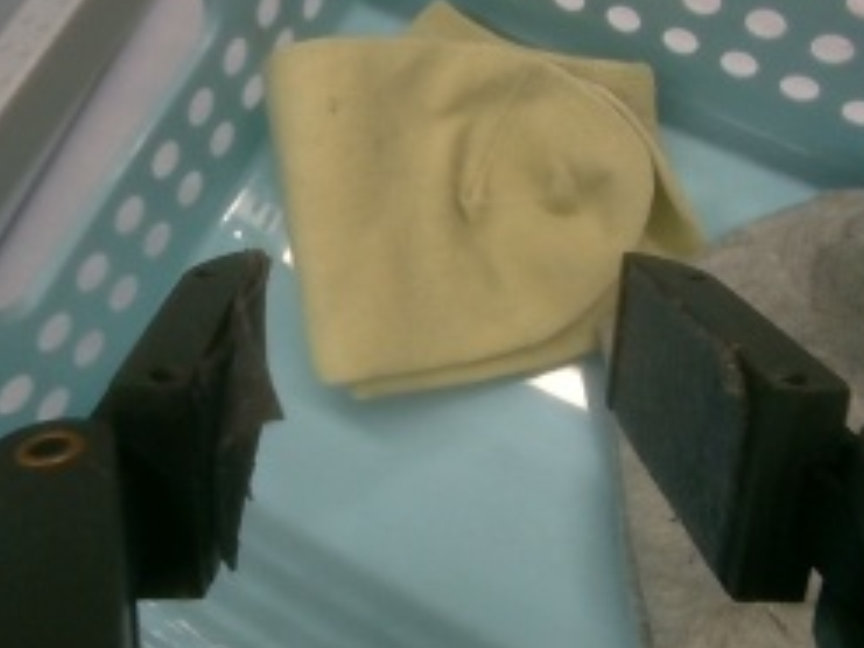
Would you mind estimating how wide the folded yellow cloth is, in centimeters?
roughly 8.6 cm

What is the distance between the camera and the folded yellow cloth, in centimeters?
roughly 18.4 cm

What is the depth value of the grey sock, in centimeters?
roughly 15.1 cm

